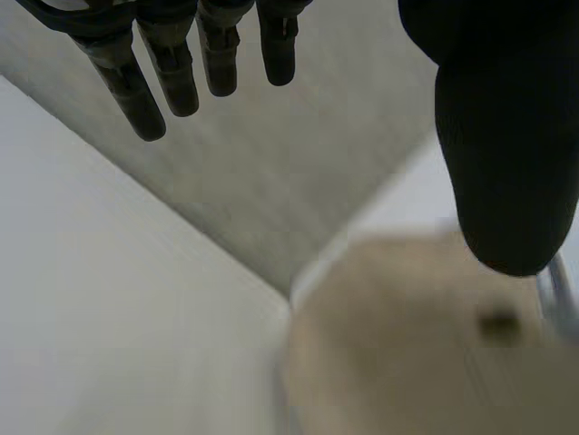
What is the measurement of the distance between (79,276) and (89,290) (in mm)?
18

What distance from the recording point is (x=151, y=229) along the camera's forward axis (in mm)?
508

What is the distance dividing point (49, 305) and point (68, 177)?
8.19 inches

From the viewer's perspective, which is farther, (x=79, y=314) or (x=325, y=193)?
(x=325, y=193)

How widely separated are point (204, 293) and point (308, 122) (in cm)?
30.8

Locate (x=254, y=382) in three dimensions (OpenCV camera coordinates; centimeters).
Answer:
(-4.3, 20.1, 43.1)

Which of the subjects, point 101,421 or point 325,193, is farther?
point 325,193

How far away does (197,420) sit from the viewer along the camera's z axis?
34.1 centimetres

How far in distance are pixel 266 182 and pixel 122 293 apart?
0.29 meters

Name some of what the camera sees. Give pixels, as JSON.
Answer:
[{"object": "garment", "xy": [426, 344]}]

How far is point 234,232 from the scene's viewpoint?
24.09 inches

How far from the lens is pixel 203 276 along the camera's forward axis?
516 mm

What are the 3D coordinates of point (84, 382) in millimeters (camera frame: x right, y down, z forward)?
(-173, 139, 297)

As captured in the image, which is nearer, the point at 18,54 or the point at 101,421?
the point at 101,421

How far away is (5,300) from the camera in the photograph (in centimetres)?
30.0

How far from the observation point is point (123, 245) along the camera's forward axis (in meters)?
0.44

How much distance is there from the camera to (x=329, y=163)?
59.7 centimetres

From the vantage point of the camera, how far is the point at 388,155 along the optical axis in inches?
23.78
